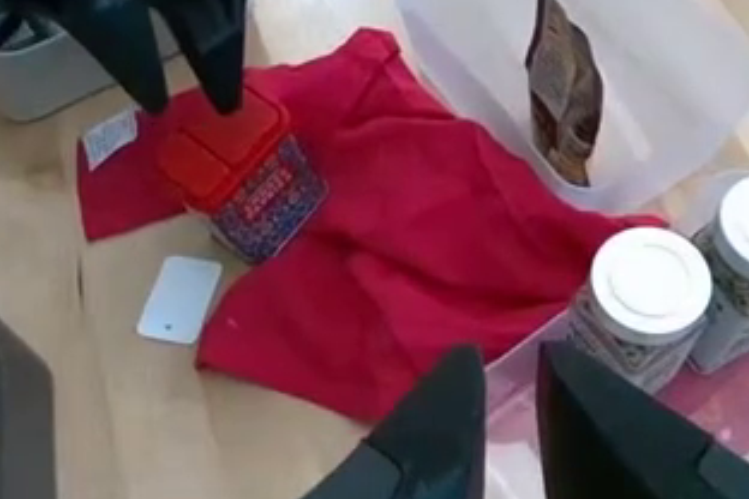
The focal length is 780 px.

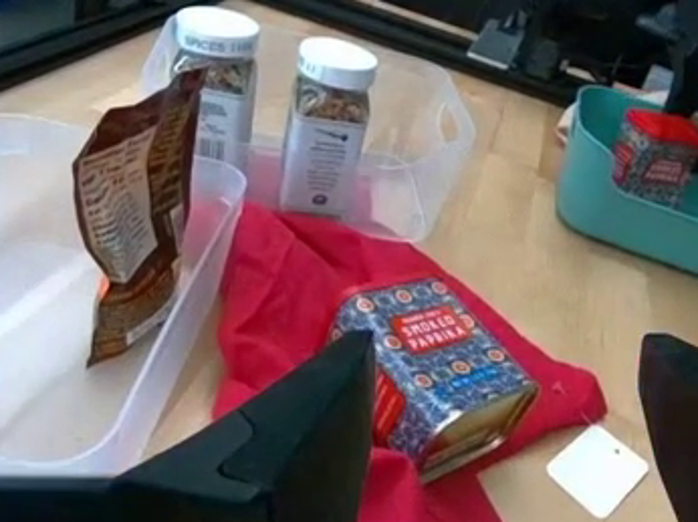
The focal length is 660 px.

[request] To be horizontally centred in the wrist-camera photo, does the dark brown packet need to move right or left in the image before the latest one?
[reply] Left.
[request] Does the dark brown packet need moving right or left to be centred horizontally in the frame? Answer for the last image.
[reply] Right.
